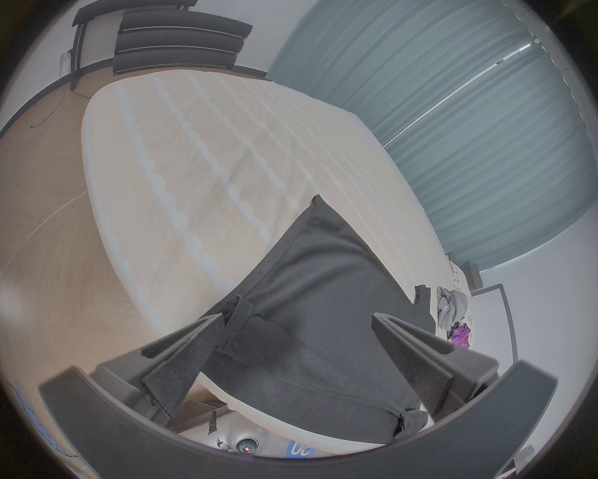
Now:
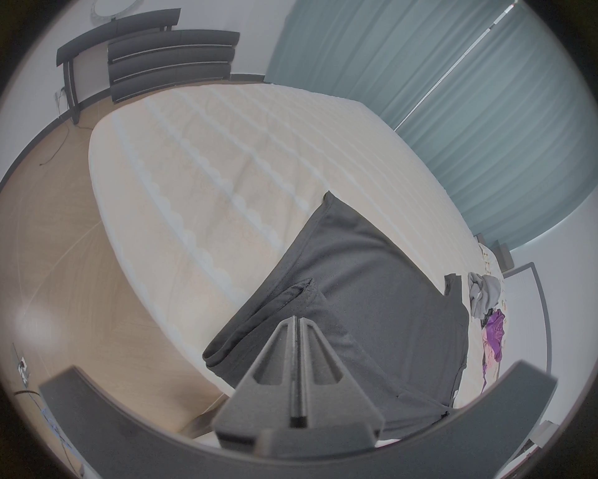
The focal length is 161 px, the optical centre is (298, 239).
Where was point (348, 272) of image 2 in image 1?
[328, 272]
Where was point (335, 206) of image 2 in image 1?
[322, 209]
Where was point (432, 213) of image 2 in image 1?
[408, 228]
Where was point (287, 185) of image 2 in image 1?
[279, 183]
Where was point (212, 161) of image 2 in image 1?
[211, 148]
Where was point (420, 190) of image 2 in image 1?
[400, 205]
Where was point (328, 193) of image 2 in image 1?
[317, 196]
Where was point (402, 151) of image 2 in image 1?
[388, 167]
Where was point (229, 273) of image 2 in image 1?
[217, 260]
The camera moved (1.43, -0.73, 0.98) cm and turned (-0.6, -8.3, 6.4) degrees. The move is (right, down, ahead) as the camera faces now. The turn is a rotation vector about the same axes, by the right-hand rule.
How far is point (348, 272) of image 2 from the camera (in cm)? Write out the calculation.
In image 1: (328, 272)
Lens distortion: small
With the camera's turn undone = (328, 272) rotated by (0.6, 8.3, -6.4) degrees = (356, 267)
Parallax in x = 356 - 348 = 8 px, too small to triangulate
Depth by eye ≈ 21.7 cm
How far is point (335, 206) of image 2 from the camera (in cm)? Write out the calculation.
In image 1: (322, 209)
Lens distortion: small
With the camera's turn undone = (322, 209) rotated by (0.6, 8.3, -6.4) degrees = (343, 202)
Parallax in x = 343 - 335 = 8 px, too small to triangulate
Depth by eye ≈ 24.8 cm
